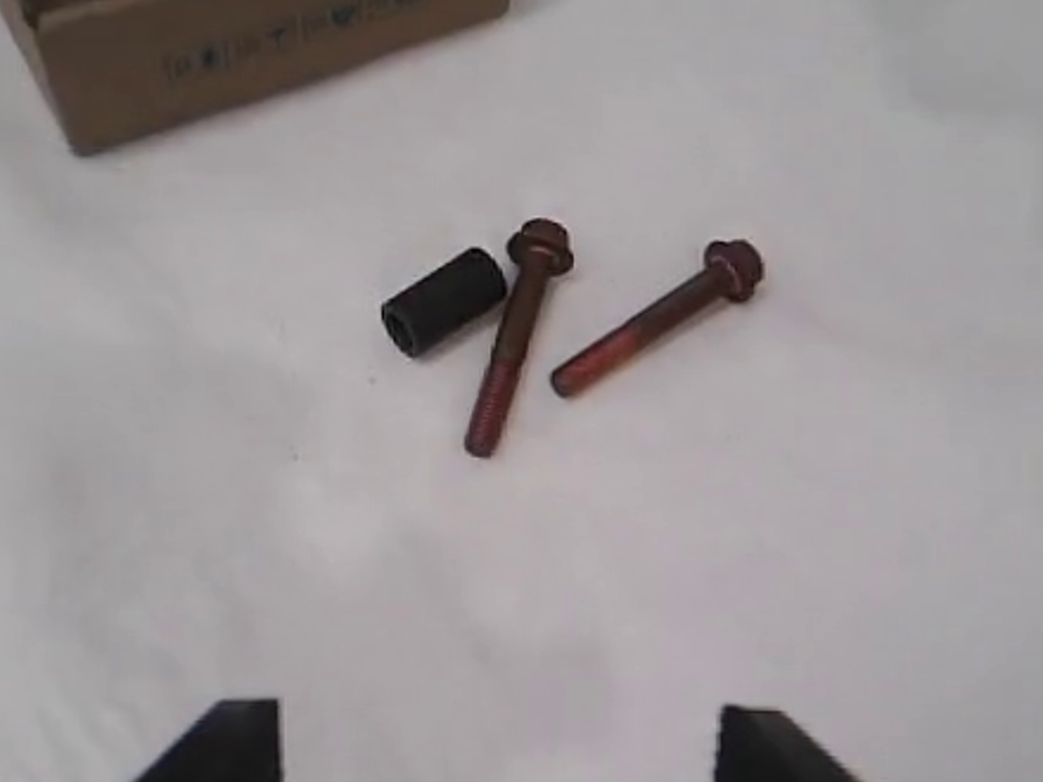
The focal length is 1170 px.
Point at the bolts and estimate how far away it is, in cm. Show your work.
Location: (508, 337)
Opposite edges: (497, 446), (547, 222)
Size in pixels = sqrt((547 - 497)^2 + (446 - 222)^2) = 230 px
True size: about 6.4 cm
Depth = focal length * true size / size in pixels = 1170 * 6.4 / 230 = 32.6 cm
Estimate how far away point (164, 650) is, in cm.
28.2
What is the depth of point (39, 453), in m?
0.30
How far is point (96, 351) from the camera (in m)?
0.31
